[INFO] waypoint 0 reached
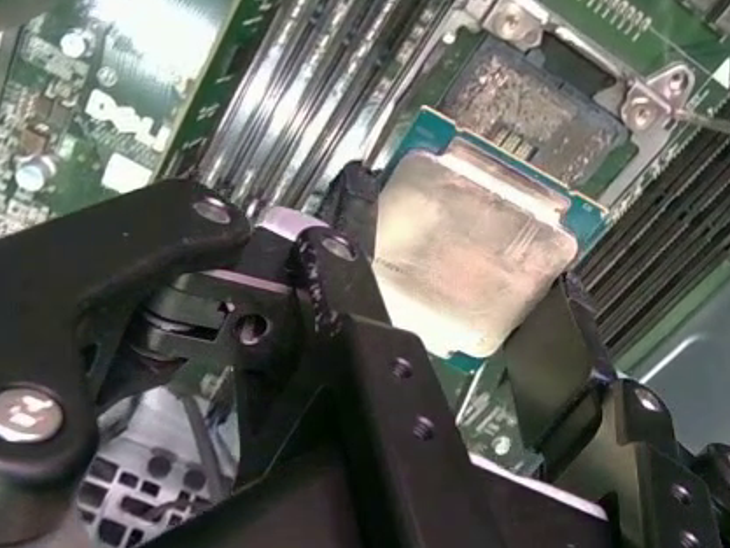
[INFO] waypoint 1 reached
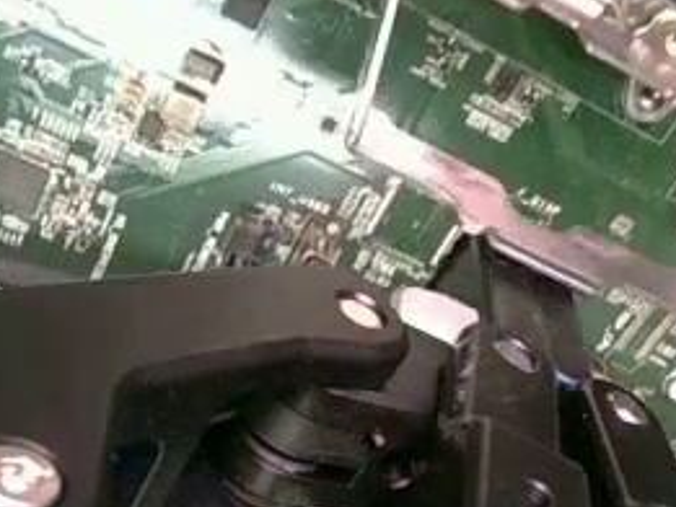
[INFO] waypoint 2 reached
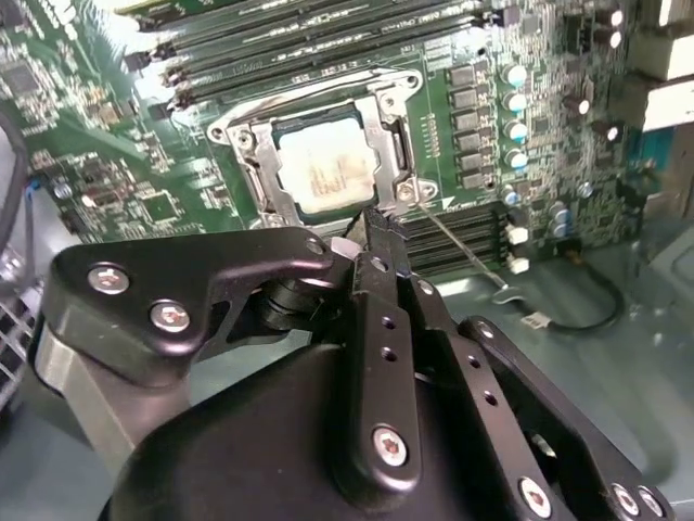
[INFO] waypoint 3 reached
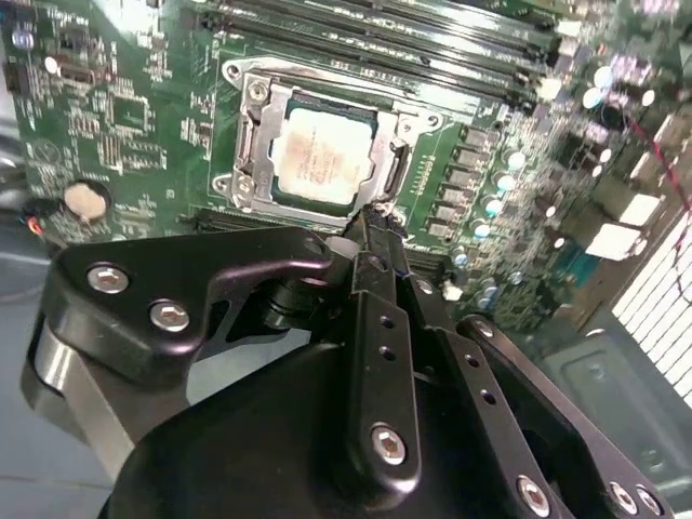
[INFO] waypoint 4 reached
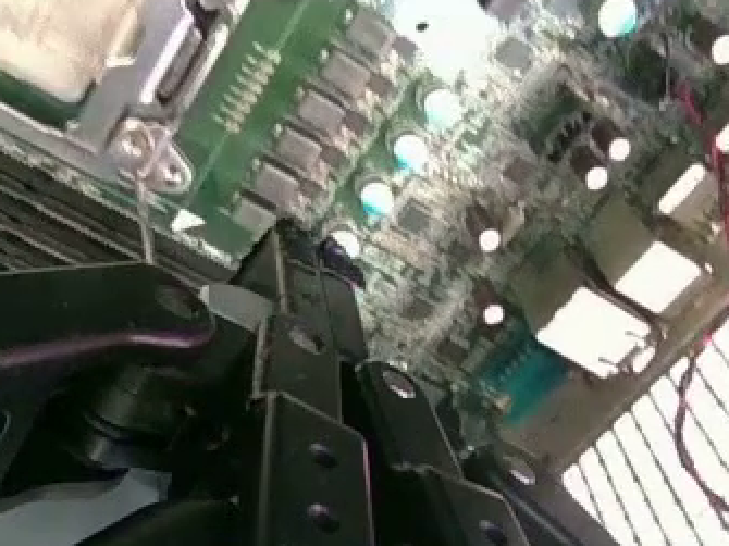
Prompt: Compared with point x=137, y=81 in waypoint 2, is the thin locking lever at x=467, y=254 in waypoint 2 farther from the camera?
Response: yes

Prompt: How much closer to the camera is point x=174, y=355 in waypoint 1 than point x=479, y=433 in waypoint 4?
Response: 16 cm

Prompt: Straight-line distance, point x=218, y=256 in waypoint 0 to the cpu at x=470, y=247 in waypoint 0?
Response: 6 cm

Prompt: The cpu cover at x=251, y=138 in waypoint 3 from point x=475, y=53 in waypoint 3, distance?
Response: 11 cm

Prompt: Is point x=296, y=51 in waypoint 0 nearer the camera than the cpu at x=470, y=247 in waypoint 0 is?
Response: no

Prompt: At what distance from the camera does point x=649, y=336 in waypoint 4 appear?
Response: 21 cm

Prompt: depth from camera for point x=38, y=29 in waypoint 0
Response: 20 cm

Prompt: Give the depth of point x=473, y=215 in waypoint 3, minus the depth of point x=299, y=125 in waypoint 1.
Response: 3 cm

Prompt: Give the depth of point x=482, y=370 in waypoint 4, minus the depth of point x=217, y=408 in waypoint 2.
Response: 19 cm

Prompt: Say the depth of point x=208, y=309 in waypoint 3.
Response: 7 cm

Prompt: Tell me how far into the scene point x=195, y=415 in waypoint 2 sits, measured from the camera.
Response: 6 cm

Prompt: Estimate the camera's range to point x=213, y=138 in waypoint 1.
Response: 20 cm

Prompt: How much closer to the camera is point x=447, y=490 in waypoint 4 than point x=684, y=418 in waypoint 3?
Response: 8 cm

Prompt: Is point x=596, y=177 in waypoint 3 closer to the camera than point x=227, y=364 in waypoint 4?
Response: no

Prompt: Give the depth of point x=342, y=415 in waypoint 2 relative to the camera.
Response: 7 cm

